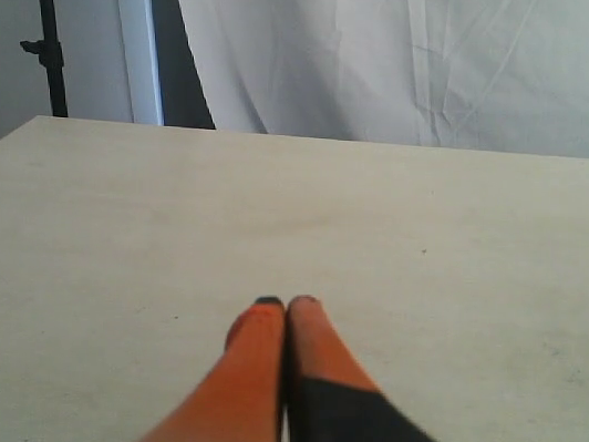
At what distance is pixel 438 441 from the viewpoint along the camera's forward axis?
32.6cm

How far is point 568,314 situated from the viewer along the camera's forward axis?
418mm

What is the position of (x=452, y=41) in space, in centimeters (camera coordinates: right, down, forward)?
(20.7, -23.6, 71.3)

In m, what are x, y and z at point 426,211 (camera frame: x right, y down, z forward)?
(0.130, -0.010, 0.538)

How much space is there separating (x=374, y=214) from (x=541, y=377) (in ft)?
0.697

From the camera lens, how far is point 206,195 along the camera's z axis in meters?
0.554

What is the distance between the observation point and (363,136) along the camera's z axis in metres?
0.802

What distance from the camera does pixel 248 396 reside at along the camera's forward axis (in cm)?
7.9

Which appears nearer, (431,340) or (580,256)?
(431,340)

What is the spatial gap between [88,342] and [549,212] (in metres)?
0.433

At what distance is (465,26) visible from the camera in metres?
0.700

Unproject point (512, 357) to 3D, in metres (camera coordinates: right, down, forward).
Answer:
(0.146, 0.091, 0.380)

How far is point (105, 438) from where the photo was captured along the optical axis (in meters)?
0.320

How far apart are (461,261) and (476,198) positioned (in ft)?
0.390

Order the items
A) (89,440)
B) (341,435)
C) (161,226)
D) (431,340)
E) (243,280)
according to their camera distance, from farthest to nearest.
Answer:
(161,226), (243,280), (431,340), (89,440), (341,435)

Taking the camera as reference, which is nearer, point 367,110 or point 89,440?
point 89,440

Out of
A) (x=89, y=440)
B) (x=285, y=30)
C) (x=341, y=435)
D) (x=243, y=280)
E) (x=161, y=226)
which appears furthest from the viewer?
(x=285, y=30)

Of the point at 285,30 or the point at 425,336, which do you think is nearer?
the point at 425,336

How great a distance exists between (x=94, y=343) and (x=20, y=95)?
663 mm

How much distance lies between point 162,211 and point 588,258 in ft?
1.263

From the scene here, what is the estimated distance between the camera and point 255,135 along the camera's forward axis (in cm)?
68.7

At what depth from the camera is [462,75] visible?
2.413 feet

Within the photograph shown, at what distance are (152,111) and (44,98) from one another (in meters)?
0.228
